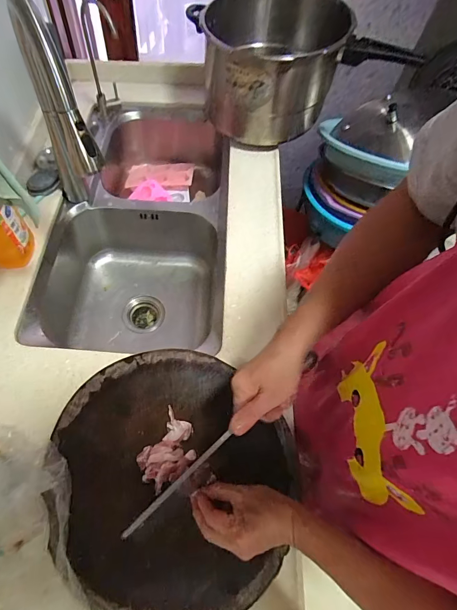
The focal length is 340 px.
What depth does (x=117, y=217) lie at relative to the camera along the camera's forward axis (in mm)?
833

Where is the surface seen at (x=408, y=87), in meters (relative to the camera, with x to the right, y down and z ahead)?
(0.480, -0.596, 1.050)

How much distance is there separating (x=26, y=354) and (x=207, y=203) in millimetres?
524

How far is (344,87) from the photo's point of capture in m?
1.110

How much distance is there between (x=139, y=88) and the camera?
1.038 m

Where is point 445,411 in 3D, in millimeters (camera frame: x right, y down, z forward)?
(137, 70, 240)

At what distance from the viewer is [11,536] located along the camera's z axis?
37.9 centimetres

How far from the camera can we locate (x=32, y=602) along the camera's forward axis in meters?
0.384

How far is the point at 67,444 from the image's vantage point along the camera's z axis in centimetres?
47.1

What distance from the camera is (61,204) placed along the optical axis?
77.1cm

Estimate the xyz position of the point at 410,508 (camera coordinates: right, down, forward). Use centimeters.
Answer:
(15.0, 17.2, 30.6)

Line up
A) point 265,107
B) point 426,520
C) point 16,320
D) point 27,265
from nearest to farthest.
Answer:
1. point 426,520
2. point 16,320
3. point 27,265
4. point 265,107

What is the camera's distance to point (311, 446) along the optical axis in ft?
1.707

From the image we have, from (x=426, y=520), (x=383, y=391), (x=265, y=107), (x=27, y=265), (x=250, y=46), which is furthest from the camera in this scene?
(x=250, y=46)

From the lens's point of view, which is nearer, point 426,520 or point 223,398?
point 426,520

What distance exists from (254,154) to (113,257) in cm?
45.6

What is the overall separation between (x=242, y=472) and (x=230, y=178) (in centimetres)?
64.1

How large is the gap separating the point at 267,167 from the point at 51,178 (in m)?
0.517

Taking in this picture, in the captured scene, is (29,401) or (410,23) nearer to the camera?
(29,401)

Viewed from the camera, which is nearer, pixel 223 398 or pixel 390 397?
pixel 390 397

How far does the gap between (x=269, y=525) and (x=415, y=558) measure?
5.97 inches

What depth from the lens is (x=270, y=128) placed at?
0.841 metres

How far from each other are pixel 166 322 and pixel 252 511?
1.746ft
